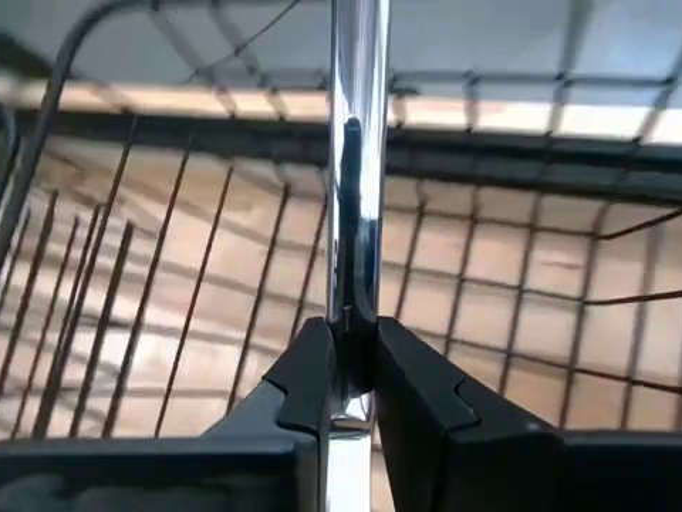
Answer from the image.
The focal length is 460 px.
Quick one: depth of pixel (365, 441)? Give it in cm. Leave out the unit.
9.8
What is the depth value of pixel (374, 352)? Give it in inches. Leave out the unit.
3.7
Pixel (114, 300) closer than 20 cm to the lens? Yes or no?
No
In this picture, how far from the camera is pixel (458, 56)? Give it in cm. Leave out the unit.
23.3
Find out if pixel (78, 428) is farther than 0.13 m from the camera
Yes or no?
Yes
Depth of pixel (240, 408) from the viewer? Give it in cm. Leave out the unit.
6.3
